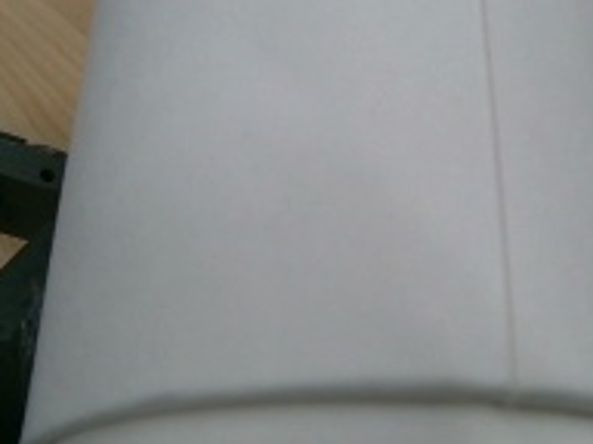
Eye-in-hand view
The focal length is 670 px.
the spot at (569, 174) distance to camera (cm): 6.2
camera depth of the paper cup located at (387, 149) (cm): 6.1
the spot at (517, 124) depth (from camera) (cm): 6.3
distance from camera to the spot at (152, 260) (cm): 6.3
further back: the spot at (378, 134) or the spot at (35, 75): spot at (35, 75)
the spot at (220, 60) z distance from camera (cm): 6.7
